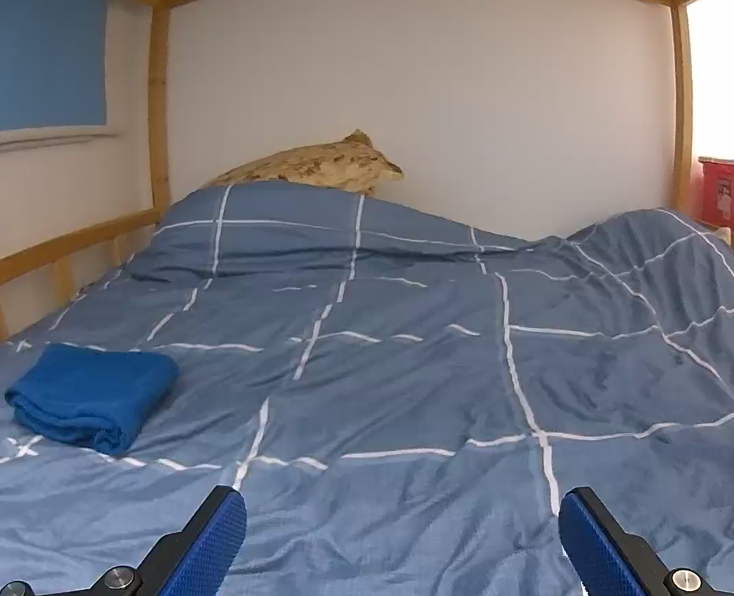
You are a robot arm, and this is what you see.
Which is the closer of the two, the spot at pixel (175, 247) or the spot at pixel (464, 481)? spot at pixel (464, 481)
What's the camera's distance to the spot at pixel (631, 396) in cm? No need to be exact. 46
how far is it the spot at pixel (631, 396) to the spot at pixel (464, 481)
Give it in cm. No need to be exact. 28
